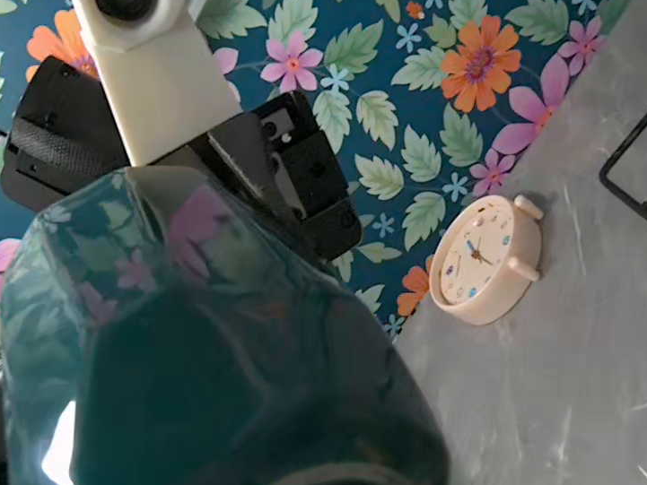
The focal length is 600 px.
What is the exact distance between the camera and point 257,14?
66.9cm

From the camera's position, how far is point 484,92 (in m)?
0.735

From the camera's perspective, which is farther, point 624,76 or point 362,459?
point 624,76

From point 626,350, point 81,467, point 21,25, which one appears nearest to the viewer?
point 81,467

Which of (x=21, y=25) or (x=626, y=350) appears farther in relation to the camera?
(x=21, y=25)

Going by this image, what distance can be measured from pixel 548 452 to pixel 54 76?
1.359ft

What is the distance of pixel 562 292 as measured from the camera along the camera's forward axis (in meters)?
0.529

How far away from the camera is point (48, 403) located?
101 mm

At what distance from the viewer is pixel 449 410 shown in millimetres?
588

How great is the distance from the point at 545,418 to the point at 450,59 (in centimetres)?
41.0

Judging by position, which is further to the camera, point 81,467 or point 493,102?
point 493,102

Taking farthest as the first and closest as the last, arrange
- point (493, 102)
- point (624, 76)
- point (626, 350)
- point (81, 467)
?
point (493, 102), point (624, 76), point (626, 350), point (81, 467)

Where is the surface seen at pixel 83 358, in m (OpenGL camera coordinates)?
(-0.038, -0.018, -0.098)

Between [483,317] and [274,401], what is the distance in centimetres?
53.3

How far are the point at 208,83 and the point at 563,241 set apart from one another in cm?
42.1

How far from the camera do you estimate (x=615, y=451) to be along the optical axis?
413mm

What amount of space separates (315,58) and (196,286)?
624 mm

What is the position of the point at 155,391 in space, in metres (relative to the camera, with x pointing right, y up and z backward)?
(-0.025, -0.021, -0.091)

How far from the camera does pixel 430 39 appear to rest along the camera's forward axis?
2.312 ft

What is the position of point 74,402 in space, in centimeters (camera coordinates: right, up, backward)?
(-3.8, -2.4, -9.4)

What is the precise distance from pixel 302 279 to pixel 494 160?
70.2cm

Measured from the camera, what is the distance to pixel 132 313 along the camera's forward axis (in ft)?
0.333

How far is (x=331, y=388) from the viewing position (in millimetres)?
90
